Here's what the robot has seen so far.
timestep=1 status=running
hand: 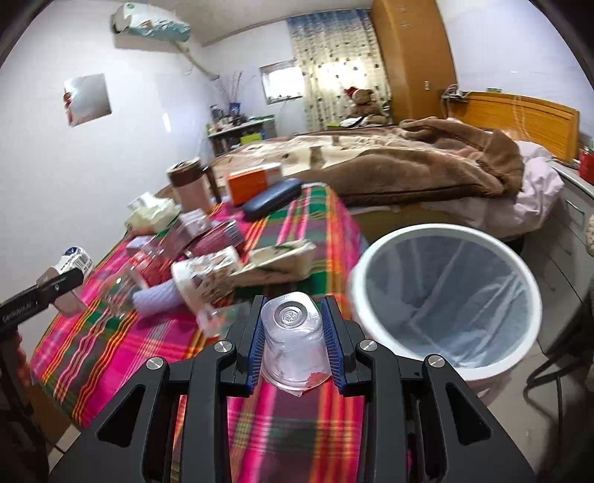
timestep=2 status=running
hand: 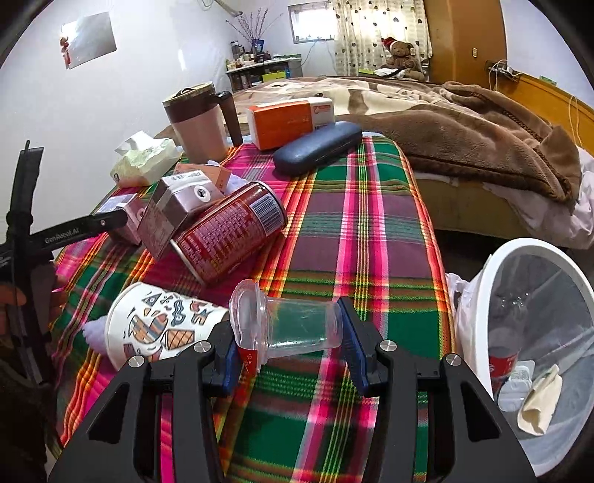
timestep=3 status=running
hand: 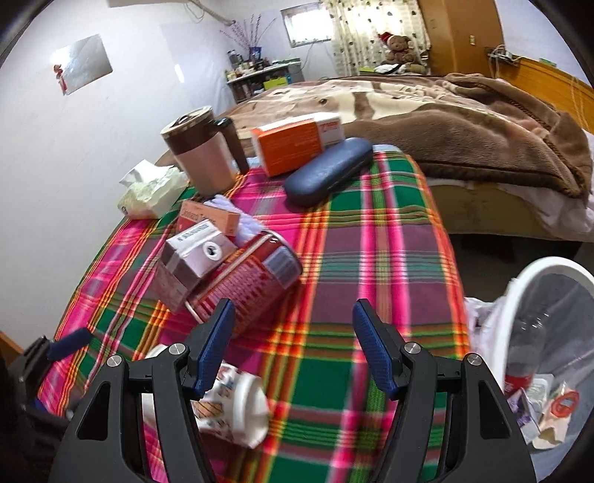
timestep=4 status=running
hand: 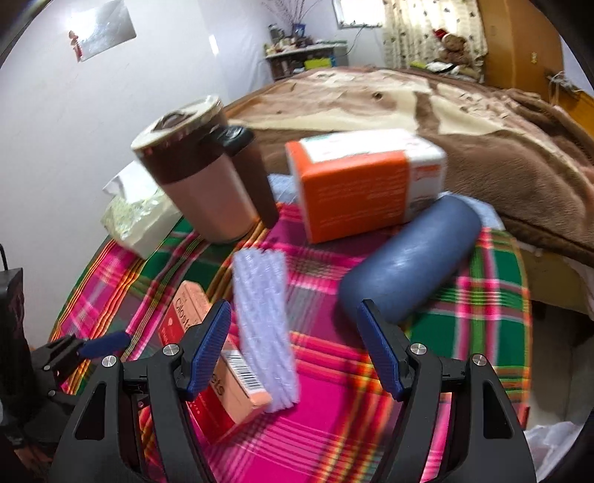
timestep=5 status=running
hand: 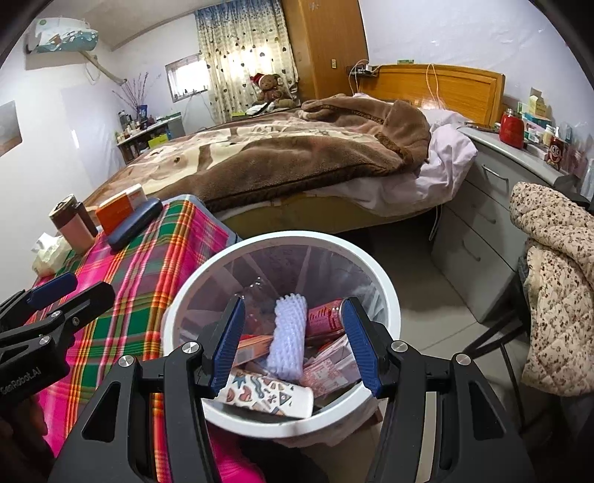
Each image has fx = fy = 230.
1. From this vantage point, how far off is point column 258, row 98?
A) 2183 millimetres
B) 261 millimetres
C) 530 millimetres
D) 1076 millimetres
A
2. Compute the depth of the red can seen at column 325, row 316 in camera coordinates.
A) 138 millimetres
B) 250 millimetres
B
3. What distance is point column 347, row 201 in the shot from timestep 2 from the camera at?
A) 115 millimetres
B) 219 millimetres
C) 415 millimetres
B
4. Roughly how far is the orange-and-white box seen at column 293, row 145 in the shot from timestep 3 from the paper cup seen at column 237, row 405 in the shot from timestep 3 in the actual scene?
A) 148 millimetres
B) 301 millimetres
B
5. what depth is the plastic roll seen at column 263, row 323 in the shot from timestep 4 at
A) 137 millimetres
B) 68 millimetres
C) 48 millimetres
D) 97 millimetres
A
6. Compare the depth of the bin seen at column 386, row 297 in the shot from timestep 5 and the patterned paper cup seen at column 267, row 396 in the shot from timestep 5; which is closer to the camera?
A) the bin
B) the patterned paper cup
B
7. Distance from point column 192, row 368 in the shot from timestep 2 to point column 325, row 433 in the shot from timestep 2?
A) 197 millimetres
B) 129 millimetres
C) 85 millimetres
C
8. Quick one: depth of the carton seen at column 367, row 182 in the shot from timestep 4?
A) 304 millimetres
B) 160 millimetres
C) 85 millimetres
B
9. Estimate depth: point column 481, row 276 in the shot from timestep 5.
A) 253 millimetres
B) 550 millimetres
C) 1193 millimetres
B
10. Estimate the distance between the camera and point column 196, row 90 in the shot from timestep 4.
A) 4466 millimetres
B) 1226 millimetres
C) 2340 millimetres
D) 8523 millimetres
B
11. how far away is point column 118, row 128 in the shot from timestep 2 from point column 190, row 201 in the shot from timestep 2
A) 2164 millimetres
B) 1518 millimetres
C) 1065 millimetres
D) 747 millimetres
B
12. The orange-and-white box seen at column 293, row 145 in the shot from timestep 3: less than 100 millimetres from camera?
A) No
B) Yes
A
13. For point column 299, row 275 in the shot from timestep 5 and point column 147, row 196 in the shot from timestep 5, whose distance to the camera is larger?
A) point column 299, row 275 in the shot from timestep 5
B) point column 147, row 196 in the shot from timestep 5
B
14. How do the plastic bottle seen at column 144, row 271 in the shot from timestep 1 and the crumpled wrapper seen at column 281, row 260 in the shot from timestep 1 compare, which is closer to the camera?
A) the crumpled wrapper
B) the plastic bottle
A
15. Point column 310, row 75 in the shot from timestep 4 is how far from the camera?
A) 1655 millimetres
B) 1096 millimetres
B
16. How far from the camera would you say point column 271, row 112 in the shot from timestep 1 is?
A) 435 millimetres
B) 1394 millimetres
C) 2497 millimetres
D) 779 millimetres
C
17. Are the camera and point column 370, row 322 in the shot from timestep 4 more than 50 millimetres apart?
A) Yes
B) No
A
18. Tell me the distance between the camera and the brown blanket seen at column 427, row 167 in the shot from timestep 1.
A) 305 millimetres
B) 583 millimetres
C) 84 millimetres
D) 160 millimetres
B
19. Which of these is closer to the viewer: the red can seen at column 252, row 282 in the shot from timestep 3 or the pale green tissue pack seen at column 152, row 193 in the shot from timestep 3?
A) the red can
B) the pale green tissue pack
A
